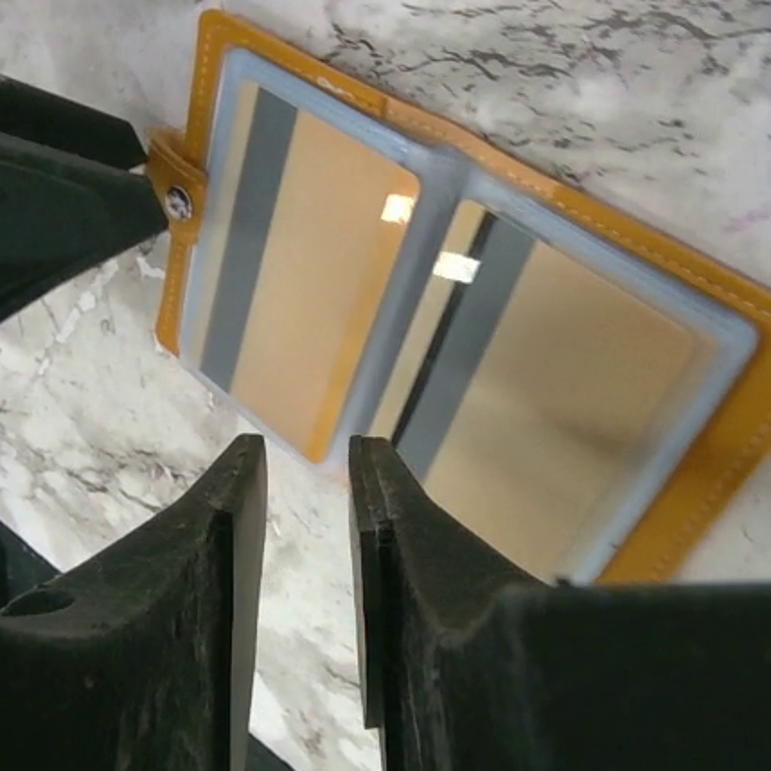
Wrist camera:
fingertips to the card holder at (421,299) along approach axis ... 0.038 metres
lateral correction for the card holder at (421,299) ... 0.024 metres right
